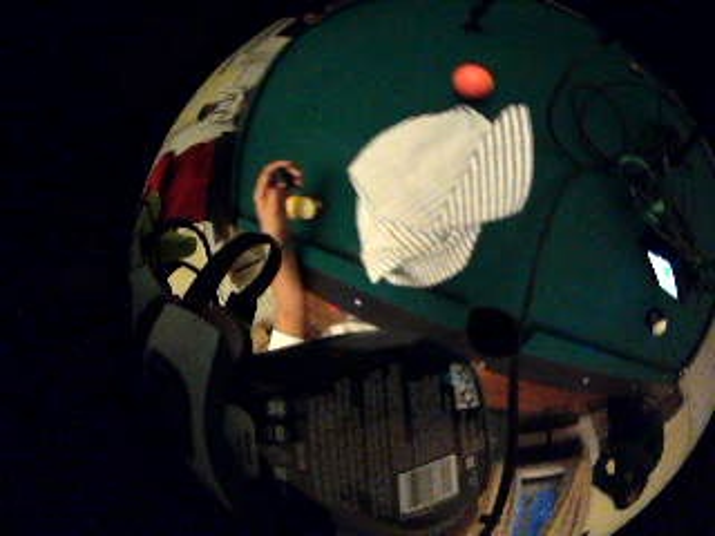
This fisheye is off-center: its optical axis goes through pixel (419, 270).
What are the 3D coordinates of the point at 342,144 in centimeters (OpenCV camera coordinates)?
(-14.6, -24.2, 27.6)

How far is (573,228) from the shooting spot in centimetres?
21.2

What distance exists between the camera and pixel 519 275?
0.909 ft

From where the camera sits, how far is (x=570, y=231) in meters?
0.215

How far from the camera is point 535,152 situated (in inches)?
7.78

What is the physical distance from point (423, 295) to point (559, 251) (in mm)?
255

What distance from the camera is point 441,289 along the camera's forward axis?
13.51 inches

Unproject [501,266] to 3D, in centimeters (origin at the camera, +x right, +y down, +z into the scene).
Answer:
(13.7, -0.5, 28.5)

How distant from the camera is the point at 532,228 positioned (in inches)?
9.55

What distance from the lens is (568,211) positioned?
0.677ft

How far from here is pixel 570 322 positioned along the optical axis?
25.6 centimetres

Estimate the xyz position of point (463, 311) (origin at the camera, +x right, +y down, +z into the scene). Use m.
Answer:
(0.082, 0.077, 0.327)

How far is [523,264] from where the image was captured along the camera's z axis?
26.8cm
